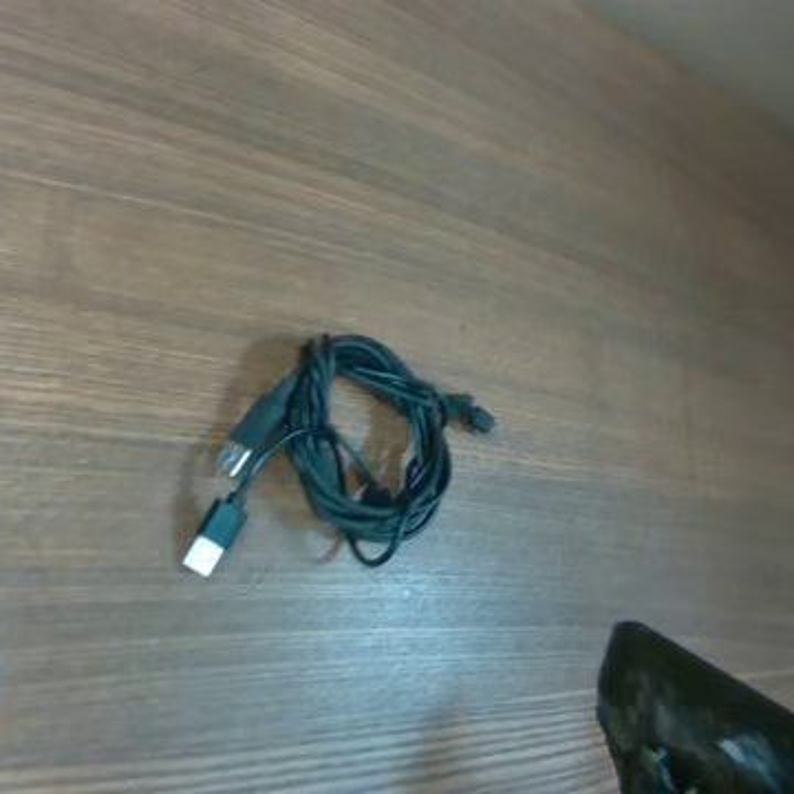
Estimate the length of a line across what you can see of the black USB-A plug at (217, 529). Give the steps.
True size ≈ 3.4 cm
Endpoints: (192, 568), (240, 496)
Size in the image = sqrt((240 - 192)^2 + (568 - 496)^2) = 87 px
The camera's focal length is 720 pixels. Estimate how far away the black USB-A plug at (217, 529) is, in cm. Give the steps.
Distance from the camera = focal length * true size / size in the image = 720 * 3.4 / 87 = 28.1 cm
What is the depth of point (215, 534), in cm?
28.8
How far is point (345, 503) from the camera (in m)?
0.306
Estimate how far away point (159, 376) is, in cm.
30.3
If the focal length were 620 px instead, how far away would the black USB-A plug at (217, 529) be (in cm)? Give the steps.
Distance from the camera = focal length * true size / size in the image = 620 * 3.4 / 87 = 24.2 cm
